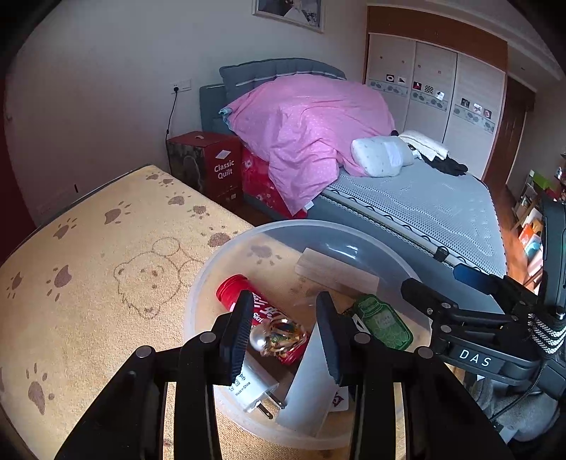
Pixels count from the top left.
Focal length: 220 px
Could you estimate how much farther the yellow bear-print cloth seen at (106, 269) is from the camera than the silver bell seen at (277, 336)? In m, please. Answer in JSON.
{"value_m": 0.06}
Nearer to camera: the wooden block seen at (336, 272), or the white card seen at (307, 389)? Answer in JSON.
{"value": "white card"}
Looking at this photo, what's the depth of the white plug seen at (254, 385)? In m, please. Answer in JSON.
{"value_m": 0.12}
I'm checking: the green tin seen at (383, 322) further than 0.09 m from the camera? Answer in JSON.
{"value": true}
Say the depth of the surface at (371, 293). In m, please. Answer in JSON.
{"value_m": 0.20}
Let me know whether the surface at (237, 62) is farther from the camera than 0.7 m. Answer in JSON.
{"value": true}
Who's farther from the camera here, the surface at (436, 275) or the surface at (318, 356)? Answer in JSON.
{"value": "surface at (436, 275)"}
